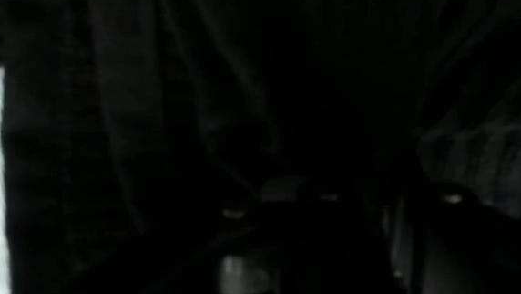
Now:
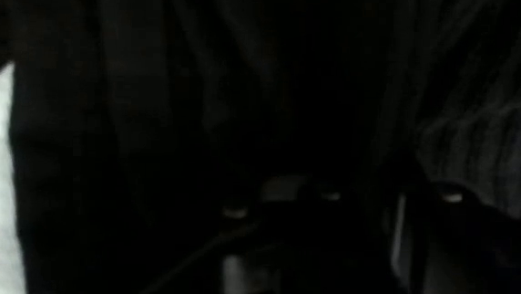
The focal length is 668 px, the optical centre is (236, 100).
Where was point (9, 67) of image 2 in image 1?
moved
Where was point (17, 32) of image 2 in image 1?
moved
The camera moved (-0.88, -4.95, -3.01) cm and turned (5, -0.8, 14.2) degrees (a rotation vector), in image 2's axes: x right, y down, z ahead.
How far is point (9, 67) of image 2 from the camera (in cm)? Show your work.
Same point in image 1: it moved, so can't triangulate
Estimated depth ≈ 14.7 cm
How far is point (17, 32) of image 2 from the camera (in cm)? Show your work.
Same point in image 1: it moved, so can't triangulate
Estimated depth ≈ 14.5 cm
